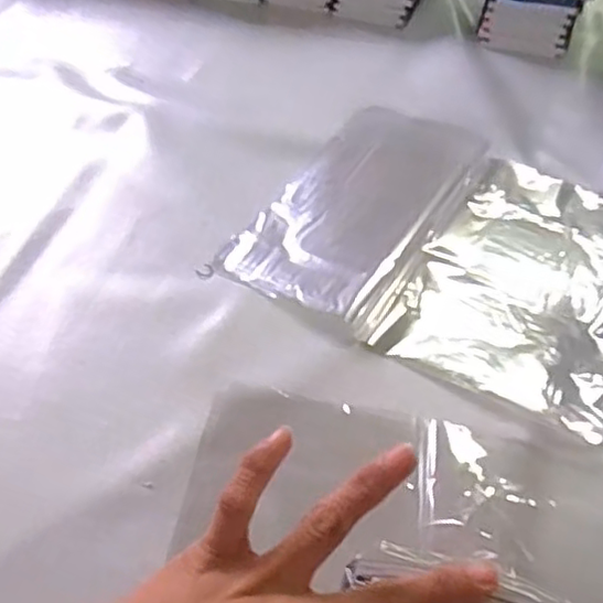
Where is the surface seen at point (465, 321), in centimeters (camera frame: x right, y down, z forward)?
(12.6, 1.6, 54.6)

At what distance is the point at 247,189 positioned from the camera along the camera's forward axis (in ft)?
2.084

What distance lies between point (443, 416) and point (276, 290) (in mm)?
164

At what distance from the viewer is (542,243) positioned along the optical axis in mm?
603

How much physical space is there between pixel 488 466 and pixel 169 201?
0.356 metres

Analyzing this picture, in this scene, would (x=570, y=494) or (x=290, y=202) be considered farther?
(x=290, y=202)

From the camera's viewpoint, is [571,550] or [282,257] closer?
[571,550]

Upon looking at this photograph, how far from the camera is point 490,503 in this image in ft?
1.458

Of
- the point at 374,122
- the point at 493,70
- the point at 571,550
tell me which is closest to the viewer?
the point at 571,550

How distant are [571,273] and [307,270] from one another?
214mm

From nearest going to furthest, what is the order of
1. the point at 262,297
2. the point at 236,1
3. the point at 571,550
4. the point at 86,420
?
the point at 571,550
the point at 86,420
the point at 262,297
the point at 236,1

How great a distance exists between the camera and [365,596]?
259 mm

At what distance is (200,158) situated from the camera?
66.8 cm

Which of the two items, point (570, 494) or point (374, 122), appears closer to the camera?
point (570, 494)

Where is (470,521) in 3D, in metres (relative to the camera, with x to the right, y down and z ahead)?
(0.104, 0.137, 0.434)

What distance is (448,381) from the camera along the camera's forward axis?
0.512 m

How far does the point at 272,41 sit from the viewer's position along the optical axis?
0.835 m

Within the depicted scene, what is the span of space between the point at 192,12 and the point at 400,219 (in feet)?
1.492

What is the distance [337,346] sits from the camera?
0.524 m

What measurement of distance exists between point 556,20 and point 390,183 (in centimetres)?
29.8

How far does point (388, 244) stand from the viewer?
0.581 metres

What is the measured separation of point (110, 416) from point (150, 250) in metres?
0.167

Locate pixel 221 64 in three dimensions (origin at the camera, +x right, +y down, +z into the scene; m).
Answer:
(-0.093, -0.271, 0.794)
